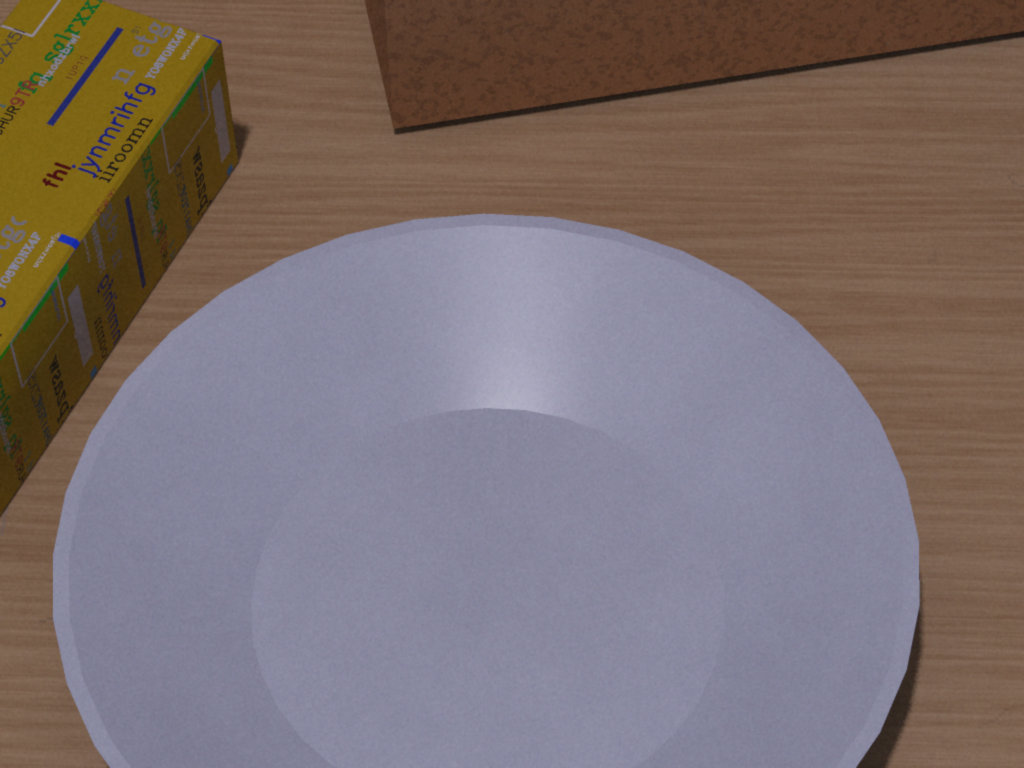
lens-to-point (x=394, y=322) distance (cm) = 56.5
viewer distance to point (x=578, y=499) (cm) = 55.1
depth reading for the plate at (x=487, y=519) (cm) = 54.8
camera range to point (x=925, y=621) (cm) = 53.8
